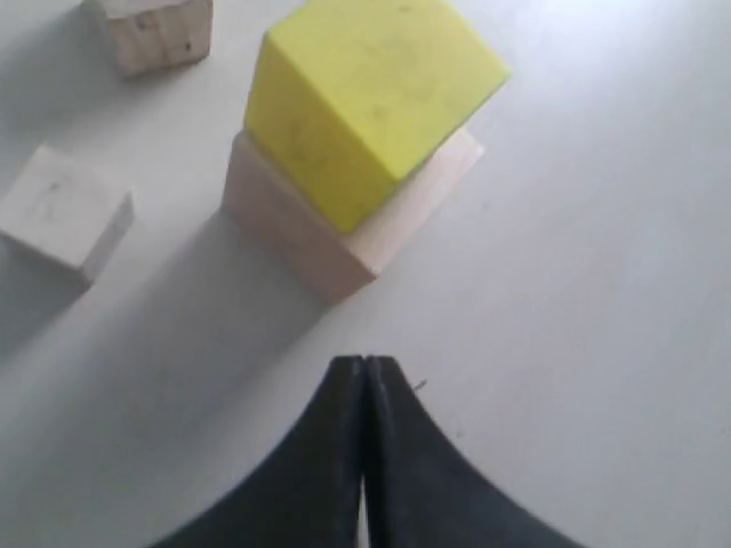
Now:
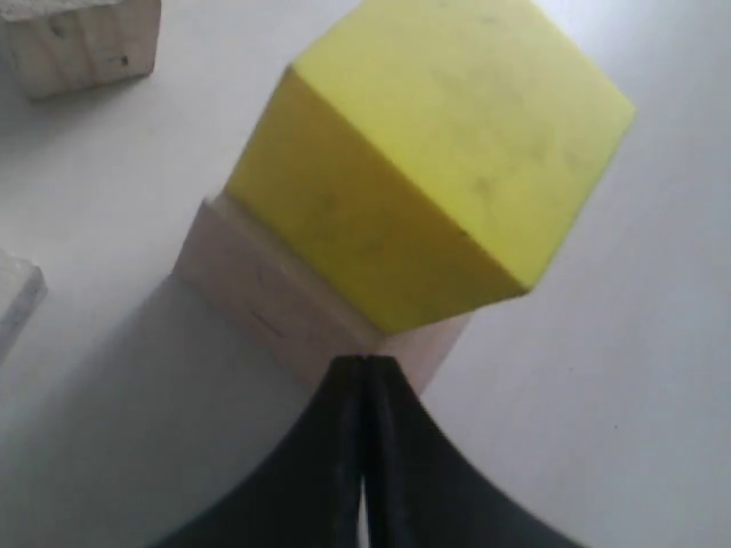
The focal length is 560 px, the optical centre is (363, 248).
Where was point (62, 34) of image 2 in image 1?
[144, 28]
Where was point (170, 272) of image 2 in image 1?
[218, 203]
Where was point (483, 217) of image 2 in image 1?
[377, 133]
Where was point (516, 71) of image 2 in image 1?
[415, 42]
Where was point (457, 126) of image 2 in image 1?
[366, 77]
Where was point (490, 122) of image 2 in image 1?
[391, 75]
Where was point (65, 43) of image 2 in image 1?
[146, 35]
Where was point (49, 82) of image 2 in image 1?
[136, 64]
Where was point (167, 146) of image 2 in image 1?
[219, 111]
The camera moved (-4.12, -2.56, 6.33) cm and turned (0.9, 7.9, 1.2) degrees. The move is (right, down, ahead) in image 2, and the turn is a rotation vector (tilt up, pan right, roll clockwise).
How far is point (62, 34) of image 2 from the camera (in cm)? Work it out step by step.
Match in image 1: (144, 28)
Lens distortion: small
With the camera's turn undone = (144, 28) rotated by (-0.9, -7.9, -1.2) degrees = (46, 29)
Shift in x = 46 - 62 = -16 px
Pixels from centre = 46 - 363 = -317 px
Depth = (focal length * move right - pixels from centre * move ahead) / shift = (560 * (-4.12) - (-317) * 6.33) / (-16) = (-2307.2 - (-2006.61)) / (-16) = -300.59 / (-16) = 18.8 cm
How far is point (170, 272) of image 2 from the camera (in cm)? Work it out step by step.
Match in image 1: (218, 203)
Lens distortion: small
With the camera's turn undone = (218, 203) rotated by (-0.9, -7.9, -1.2) degrees = (131, 214)
Shift in y = 214 - 272 = -58 px
Pixels from centre = 214 - 248 = -34 px
Depth = (focal length * move down - pixels from centre * move ahead) / shift = (560 * (-2.56) - (-34) * 6.33) / (-58) = (-1433.6 - (-215.22)) / (-58) = -1218.38 / (-58) = 21.0 cm
